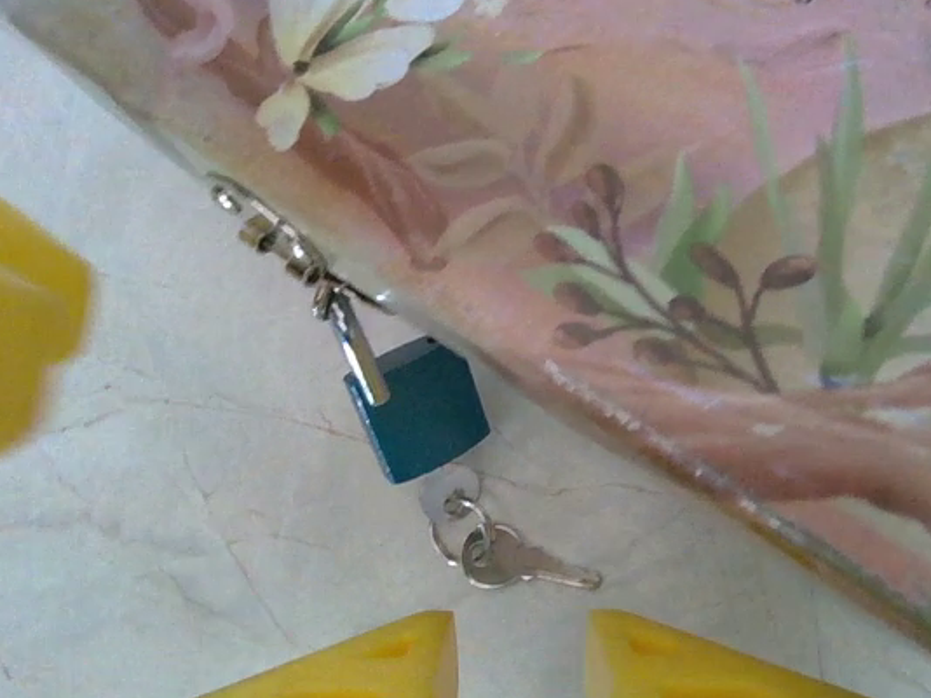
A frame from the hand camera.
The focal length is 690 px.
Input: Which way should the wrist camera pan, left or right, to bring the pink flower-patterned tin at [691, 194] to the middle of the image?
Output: right
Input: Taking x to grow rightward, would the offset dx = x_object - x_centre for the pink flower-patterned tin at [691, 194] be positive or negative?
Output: positive
